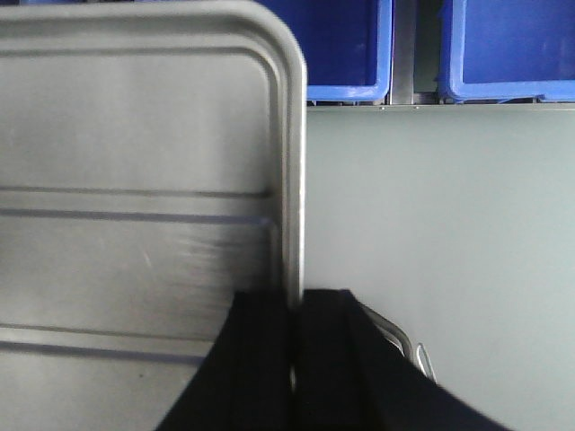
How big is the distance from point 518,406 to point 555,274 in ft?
0.935

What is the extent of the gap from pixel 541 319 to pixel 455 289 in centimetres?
18.3

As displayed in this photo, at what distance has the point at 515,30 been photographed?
0.792m

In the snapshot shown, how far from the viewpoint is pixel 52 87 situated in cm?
11.6

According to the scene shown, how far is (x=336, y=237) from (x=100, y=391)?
2.711ft

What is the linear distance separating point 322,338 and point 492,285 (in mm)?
939

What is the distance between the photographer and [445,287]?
92.8cm

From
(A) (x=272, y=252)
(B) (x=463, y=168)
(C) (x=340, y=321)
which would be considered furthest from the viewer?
(B) (x=463, y=168)

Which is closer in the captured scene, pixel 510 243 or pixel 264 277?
pixel 264 277

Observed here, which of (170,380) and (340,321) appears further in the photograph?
(170,380)

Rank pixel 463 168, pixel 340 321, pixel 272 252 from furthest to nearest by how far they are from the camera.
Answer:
pixel 463 168 > pixel 272 252 > pixel 340 321

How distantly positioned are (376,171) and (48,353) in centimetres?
83.9

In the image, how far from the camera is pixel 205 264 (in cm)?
12.2

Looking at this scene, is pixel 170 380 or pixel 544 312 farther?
pixel 544 312

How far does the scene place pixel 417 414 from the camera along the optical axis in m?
0.065

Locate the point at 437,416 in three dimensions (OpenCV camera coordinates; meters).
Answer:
(0.022, 0.031, 0.064)

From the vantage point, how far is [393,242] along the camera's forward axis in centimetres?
93.5

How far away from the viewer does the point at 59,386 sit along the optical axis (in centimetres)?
14.0

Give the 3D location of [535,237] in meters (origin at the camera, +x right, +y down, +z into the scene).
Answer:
(0.510, 0.076, 0.916)

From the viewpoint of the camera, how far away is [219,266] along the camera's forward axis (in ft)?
0.399

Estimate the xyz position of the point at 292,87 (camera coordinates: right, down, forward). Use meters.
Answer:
(0.001, -0.029, 0.111)

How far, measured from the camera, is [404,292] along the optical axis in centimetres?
93.6

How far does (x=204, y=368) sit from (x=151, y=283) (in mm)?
49
